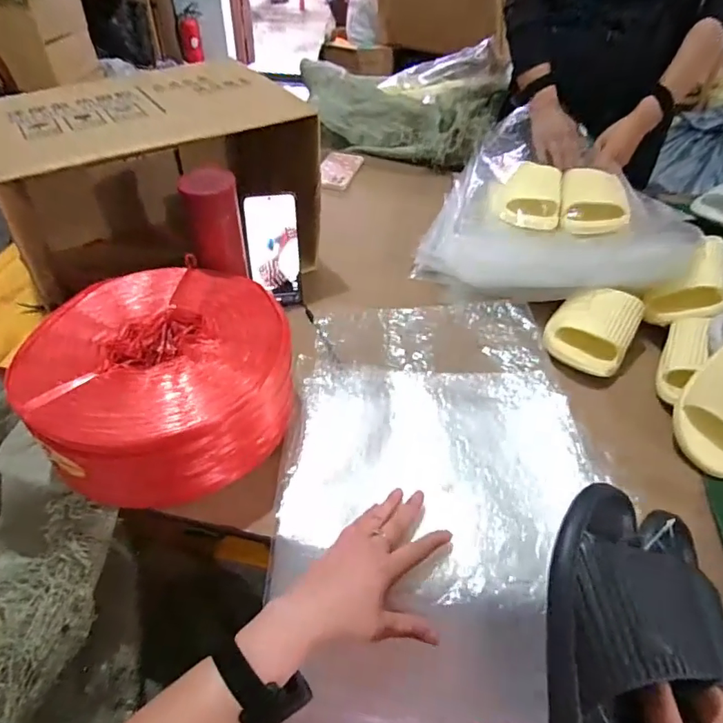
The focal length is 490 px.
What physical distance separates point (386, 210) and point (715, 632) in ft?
2.738

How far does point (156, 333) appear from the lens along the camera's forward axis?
55.1cm

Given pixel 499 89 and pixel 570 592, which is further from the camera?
pixel 499 89

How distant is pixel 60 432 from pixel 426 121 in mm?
1079

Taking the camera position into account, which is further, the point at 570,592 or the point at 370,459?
the point at 370,459

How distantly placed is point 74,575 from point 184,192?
441mm

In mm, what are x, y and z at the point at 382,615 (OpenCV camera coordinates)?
(18, 223, 417)

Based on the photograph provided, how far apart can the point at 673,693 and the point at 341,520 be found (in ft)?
0.977

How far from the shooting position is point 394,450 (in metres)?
0.562

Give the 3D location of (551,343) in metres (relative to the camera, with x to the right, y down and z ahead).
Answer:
(0.268, -0.023, 0.725)

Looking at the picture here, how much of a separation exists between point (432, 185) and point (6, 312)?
2.865 ft

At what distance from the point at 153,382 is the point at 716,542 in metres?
0.606

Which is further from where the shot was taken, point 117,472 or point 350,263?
point 350,263

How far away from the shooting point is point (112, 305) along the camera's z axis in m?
0.561

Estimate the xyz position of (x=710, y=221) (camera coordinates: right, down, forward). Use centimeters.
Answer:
(65.2, -26.0, 100.0)

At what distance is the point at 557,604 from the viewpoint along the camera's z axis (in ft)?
1.089

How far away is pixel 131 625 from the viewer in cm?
53.4

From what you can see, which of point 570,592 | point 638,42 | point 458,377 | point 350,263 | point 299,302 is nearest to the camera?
point 570,592

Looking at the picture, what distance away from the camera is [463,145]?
1.157m

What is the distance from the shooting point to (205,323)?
54.0cm

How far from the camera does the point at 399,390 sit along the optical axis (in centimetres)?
61.7

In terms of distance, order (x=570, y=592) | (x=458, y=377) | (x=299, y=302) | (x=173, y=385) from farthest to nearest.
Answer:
(x=299, y=302) > (x=458, y=377) > (x=173, y=385) > (x=570, y=592)

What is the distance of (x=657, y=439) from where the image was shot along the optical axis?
0.661 metres
